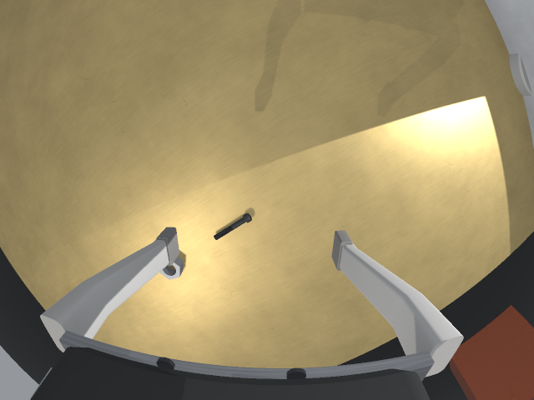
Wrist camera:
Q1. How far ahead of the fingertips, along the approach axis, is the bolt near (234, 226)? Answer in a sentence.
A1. The bolt near (234, 226) lies ahead of the gripper tips, along the gripper axis, by 0.102 m.

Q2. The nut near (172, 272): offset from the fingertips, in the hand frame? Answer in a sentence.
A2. Along the gripper's own axes, the nut near (172, 272) is offset from the fingertips by 0.106 m to the left, 0.095 m down and 0.103 m forward.

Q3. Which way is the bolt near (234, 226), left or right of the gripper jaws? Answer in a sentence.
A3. The side of the gripper that the bolt near (234, 226) is on is the left.

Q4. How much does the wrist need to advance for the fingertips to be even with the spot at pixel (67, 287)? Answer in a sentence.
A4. The fingertips would draw even with the spot at pixel (67, 287) after a forward move of 0.105 m.

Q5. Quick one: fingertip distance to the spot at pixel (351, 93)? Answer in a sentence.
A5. The Euclidean distance from the gripper fingertips to the spot at pixel (351, 93) is 0.173 m.

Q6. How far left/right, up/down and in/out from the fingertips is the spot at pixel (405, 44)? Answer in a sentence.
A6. Along the gripper's own axes, the spot at pixel (405, 44) is offset from the fingertips by 0.149 m to the right, 0.162 m up and 0.113 m forward.

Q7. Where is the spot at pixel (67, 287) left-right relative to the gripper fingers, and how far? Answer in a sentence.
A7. Measured left/right from the fingertips, the spot at pixel (67, 287) sits 0.313 m to the left.

